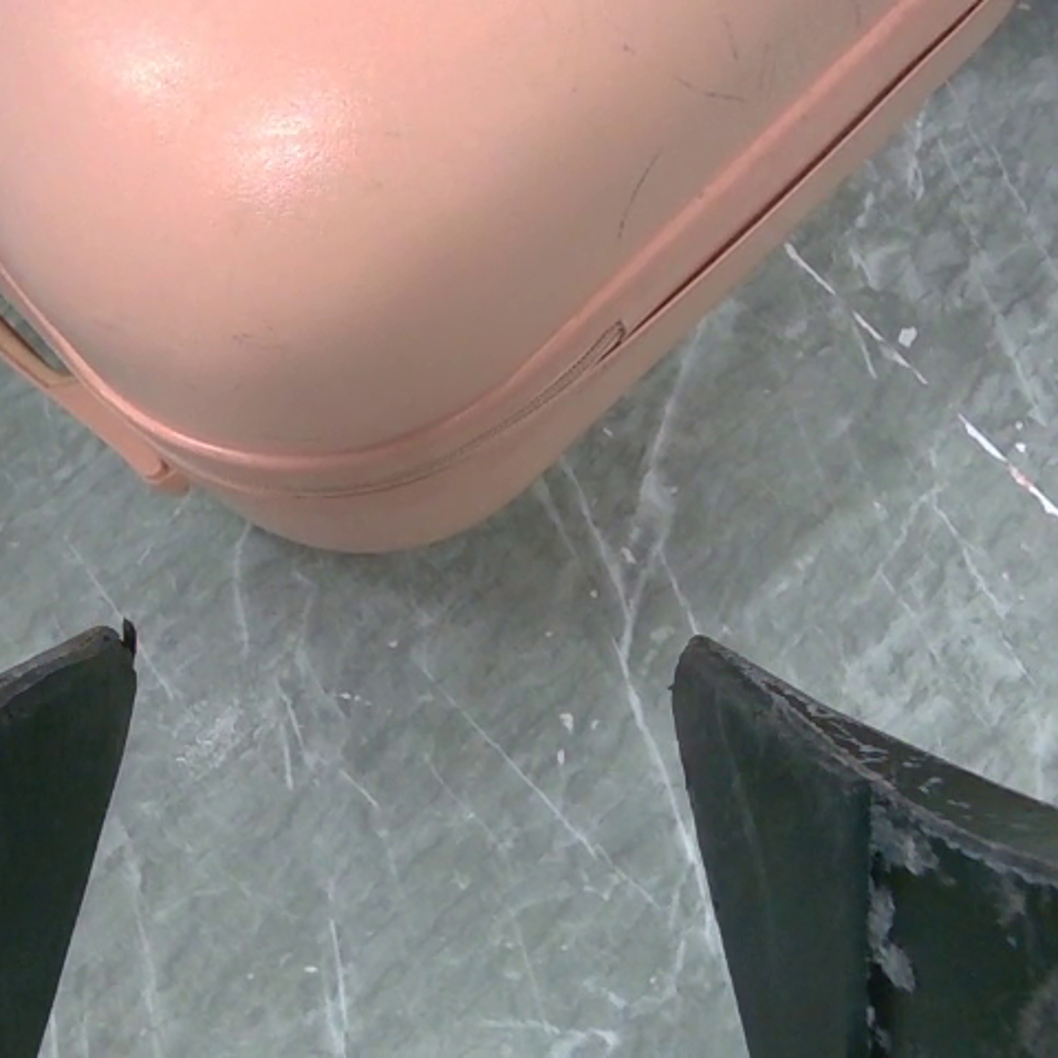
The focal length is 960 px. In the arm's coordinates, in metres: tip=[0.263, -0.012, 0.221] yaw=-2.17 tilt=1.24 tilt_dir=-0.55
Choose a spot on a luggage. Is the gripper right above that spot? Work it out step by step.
Luggage: at (358, 225)
Spot straight below the gripper: (510, 780)
Error right in the image: about -0.013 m
Error up in the image: about 0.092 m
Image right, in the arm's axes = (cos(yaw), sin(yaw)) = (cos(-2.17), sin(-2.17)) = (-0.564, -0.826)
Image up, in the arm's axes = (-sin(yaw), cos(yaw)) = (0.826, -0.564)
Move = error right * image right + error up * image up = -0.013 * (-0.564, -0.826) + 0.092 * (0.826, -0.564) = (0.083, -0.041) m
Goal = tip + move = (0.263, -0.012) + (0.083, -0.041) = (0.346, -0.053) m
Length of the move = sqrt(0.083^2 + (-0.041)^2) = 0.093 m
Lined up (within 0.02 m)? 0.093 >= 0.02, so no
